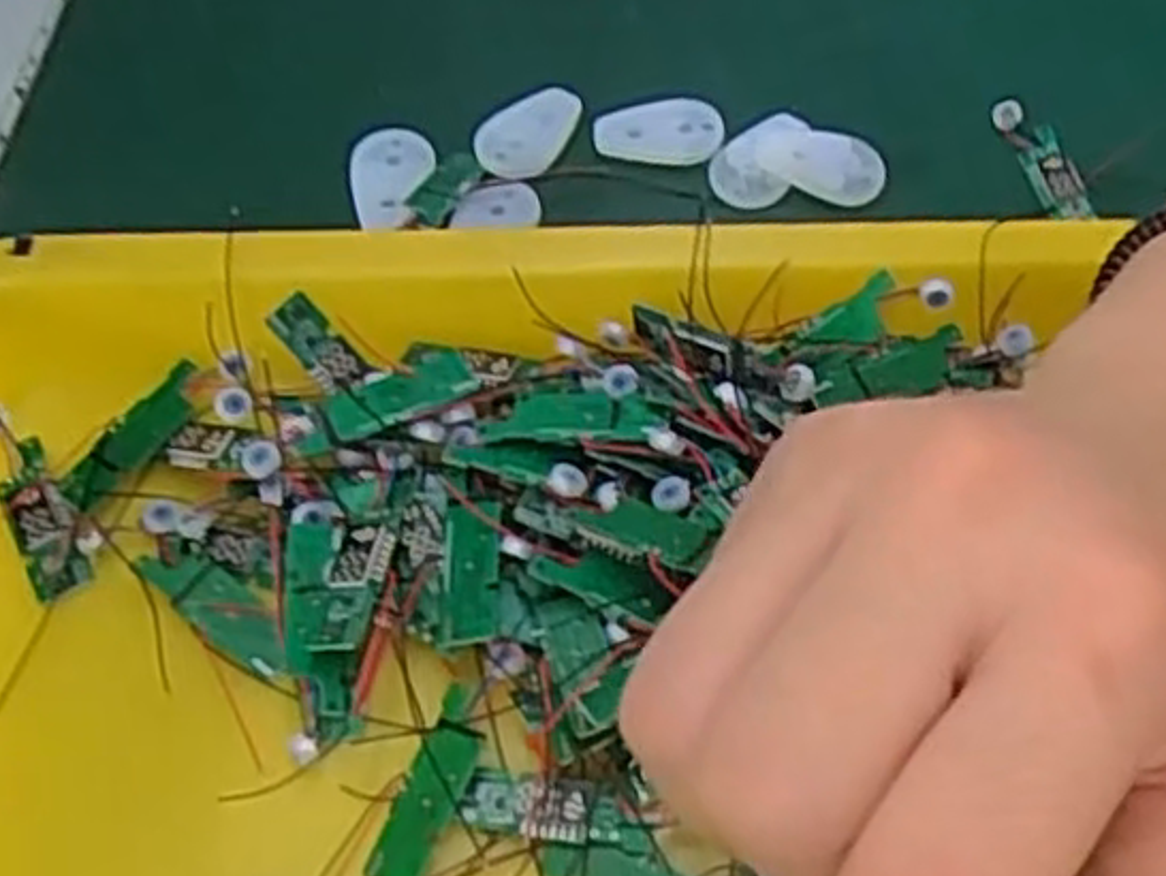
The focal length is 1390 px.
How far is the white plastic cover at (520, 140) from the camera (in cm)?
39.0
